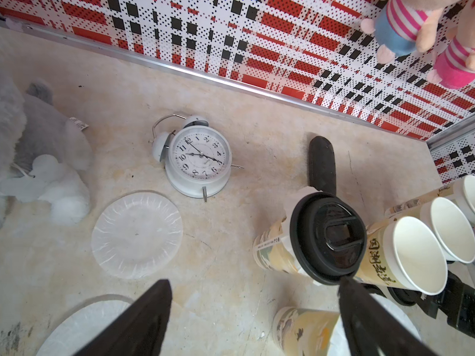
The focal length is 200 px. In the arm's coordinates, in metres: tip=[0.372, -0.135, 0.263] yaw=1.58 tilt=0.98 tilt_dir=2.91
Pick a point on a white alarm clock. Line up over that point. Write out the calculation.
White alarm clock: pixel (195, 152)
Where the gripper would land: (199, 285)
Gap right in the picture ≈ -0.033 m
Gap up in the picture ≈ 0.189 m
Picture right, in the arm's axes = (cos(yaw), sin(yaw)) = (cos(1.58), sin(1.58)) = (-0.009, 1.000)
Picture up, in the arm's axes = (-sin(yaw), cos(yaw)) = (-1.000, -0.009)
Move = gap right × picture right + gap up × picture up = -0.033 × (-0.009, 1.000) + 0.189 × (-1.000, -0.009) = (-0.189, -0.035) m
Target = tip + move = (0.372, -0.135) + (-0.189, -0.035) = (0.183, -0.170) m
Length of the move = √((-0.189)² + (-0.035)²) = 0.192 m
Lined up already (within 0.02 m)? 0.192 ≥ 0.02, so no
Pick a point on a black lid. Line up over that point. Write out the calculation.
Black lid: pixel (327, 230)
Where the gripper would land: (199, 285)
Gap right in the picture ≈ 0.103 m
Gap up in the picture ≈ 0.047 m
Picture right, in the arm's axes = (cos(yaw), sin(yaw)) = (cos(1.58), sin(1.58)) = (-0.009, 1.000)
Picture up, in the arm's axes = (-sin(yaw), cos(yaw)) = (-1.000, -0.009)
Move = gap right × picture right + gap up × picture up = 0.103 × (-0.009, 1.000) + 0.047 × (-1.000, -0.009) = (-0.048, 0.103) m
Target = tip + move = (0.372, -0.135) + (-0.048, 0.103) = (0.324, -0.032) m
Length of the move = √((-0.048)² + 0.103²) = 0.114 m
Lined up already (within 0.02 m)? 0.114 ≥ 0.02, so no
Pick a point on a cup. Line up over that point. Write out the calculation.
Cup: pixel (468, 192)
Where the gripper would land: (199, 285)
Gap right in the picture ≈ 0.422 m
Gap up in the picture ≈ 0.132 m
Picture right, in the arm's axes = (cos(yaw), sin(yaw)) = (cos(1.58), sin(1.58)) = (-0.009, 1.000)
Picture up, in the arm's axes = (-sin(yaw), cos(yaw)) = (-1.000, -0.009)
Move = gap right × picture right + gap up × picture up = 0.422 × (-0.009, 1.000) + 0.132 × (-1.000, -0.009) = (-0.136, 0.421) m
Target = tip + move = (0.372, -0.135) + (-0.136, 0.421) = (0.236, 0.286) m
Length of the move = √((-0.136)² + 0.421²) = 0.442 m
Lined up already (within 0.02 m)? 0.442 ≥ 0.02, so no
